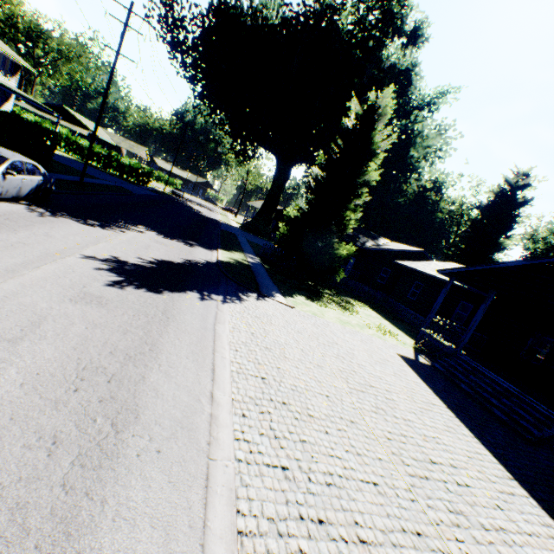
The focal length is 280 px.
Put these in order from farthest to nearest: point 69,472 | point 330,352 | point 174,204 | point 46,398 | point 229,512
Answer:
point 174,204 > point 330,352 > point 46,398 > point 229,512 > point 69,472

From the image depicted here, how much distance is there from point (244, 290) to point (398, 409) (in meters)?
7.14

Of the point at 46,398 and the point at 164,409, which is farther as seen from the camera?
the point at 164,409

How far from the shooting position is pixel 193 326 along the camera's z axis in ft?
23.0

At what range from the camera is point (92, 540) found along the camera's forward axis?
8.11 ft

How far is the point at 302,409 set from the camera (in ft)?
18.3

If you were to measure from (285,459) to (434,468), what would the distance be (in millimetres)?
3596

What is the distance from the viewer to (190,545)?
2729 mm

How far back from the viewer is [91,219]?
12547 millimetres

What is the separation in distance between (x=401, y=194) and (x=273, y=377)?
51.7 meters

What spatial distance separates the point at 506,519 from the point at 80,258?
1154cm

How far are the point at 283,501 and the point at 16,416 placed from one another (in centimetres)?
335

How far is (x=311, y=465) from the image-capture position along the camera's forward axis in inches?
169

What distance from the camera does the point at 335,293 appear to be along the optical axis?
73.4 feet

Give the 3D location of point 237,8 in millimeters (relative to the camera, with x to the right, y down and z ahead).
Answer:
(-4399, -30019, 30938)

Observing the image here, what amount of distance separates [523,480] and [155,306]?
10.0m

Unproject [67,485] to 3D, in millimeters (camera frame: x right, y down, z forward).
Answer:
(-2105, 2087, 2777)

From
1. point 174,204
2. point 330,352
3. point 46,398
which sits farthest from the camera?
point 174,204

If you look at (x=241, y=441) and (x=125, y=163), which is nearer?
(x=241, y=441)

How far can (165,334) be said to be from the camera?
241 inches

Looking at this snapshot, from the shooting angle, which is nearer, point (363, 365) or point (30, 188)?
point (363, 365)

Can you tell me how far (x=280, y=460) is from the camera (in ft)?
13.6

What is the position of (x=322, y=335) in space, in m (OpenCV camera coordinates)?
(1.77, 2.28, 10.79)
